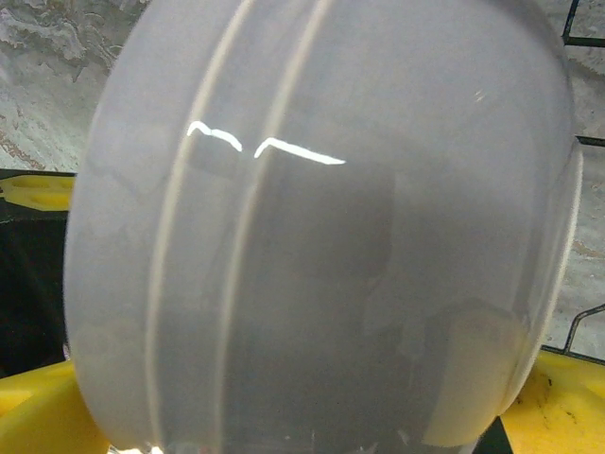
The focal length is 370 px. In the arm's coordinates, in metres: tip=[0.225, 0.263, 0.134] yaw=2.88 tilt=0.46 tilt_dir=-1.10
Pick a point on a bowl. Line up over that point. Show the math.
Bowl: at (321, 237)
Going straight down, the gripper lands at: (307, 367)
Error right in the picture ≈ 0.014 m
Error up in the picture ≈ 0.038 m
Picture right, in the arm's axes = (cos(yaw), sin(yaw)) = (cos(2.88), sin(2.88)) = (-0.966, 0.259)
Picture up, in the arm's axes = (-sin(yaw), cos(yaw)) = (-0.259, -0.966)
Move = error right × picture right + error up × picture up = 0.014 × (-0.966, 0.259) + 0.038 × (-0.259, -0.966) = (-0.023, -0.033) m
Goal = tip + move = (0.225, 0.263) + (-0.023, -0.033) = (0.202, 0.230) m
Distance to move = √((-0.023)² + (-0.033)²) = 0.040 m
Lined up before moving (within 0.02 m)? 0.040 ≥ 0.02, so no
